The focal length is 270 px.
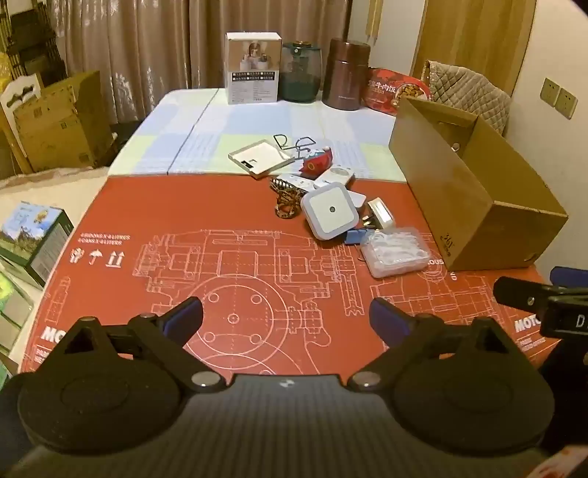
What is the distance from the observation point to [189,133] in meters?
0.540

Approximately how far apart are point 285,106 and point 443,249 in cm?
52.5

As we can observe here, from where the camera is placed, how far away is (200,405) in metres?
0.050

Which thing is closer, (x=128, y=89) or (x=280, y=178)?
(x=280, y=178)

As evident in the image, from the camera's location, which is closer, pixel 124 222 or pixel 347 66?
pixel 124 222

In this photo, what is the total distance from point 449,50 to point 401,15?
0.713ft

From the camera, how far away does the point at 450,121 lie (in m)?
0.491

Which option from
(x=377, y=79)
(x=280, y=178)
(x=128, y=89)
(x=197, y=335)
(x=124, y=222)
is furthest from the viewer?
(x=128, y=89)

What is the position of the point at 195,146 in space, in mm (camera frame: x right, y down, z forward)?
(-181, -174, 505)

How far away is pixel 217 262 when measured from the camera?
1.075ft

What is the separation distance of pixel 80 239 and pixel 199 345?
9.96 inches

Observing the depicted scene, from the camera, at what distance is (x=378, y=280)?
1.066 feet

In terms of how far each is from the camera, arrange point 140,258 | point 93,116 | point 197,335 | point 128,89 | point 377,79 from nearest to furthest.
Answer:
point 197,335 < point 140,258 < point 377,79 < point 93,116 < point 128,89

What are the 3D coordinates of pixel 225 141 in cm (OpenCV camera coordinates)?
(-12.4, -18.6, 52.2)

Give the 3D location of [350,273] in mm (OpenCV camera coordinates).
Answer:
(79, 49, 330)

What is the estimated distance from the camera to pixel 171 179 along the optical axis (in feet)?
1.430

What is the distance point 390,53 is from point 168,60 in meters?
1.231

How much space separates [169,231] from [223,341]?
177 millimetres

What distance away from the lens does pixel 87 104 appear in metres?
0.843

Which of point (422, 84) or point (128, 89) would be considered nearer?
point (422, 84)

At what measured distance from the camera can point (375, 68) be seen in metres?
0.649

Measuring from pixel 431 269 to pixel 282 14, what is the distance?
1495mm

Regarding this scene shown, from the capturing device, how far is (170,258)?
32.4 cm
